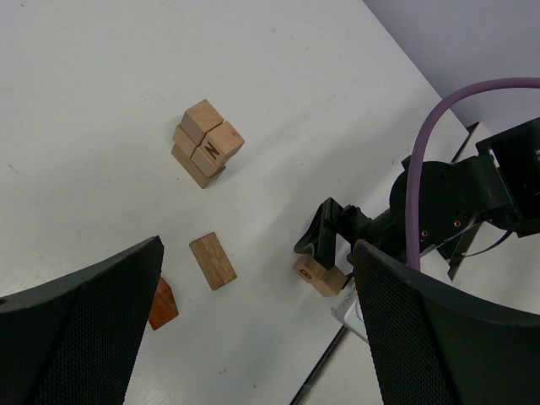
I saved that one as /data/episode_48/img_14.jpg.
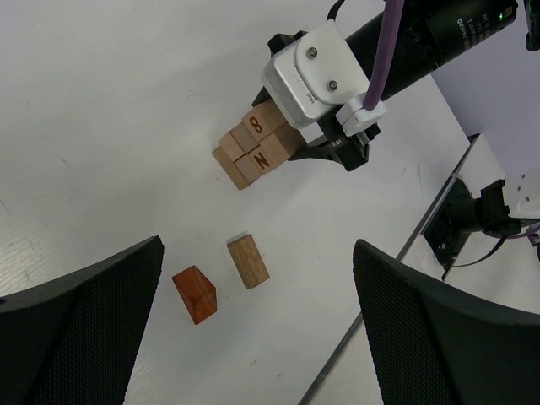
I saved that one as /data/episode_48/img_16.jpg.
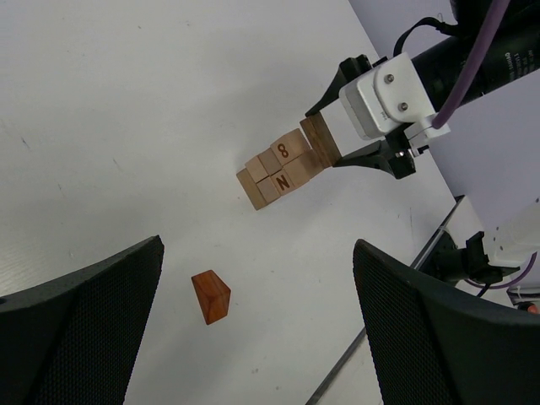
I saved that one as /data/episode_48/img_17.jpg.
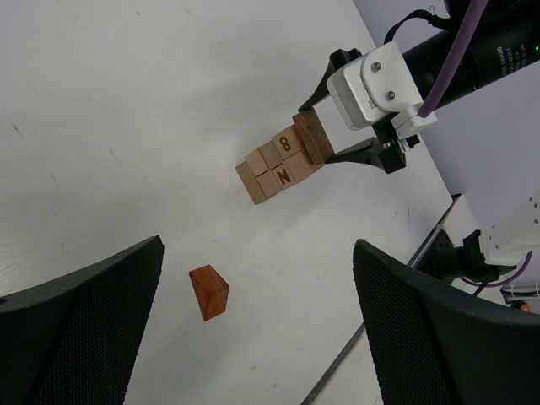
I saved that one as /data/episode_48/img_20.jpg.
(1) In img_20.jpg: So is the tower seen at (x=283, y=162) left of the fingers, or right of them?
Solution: Right.
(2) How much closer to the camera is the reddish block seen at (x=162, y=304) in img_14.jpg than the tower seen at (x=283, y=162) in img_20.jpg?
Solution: 7.2 cm.
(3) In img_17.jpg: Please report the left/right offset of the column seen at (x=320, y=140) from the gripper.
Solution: 6.1 cm right.
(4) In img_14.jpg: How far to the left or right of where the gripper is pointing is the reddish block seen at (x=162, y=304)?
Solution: 10.1 cm left.
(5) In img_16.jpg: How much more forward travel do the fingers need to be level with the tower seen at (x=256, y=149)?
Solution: Roughly 19.0 cm.
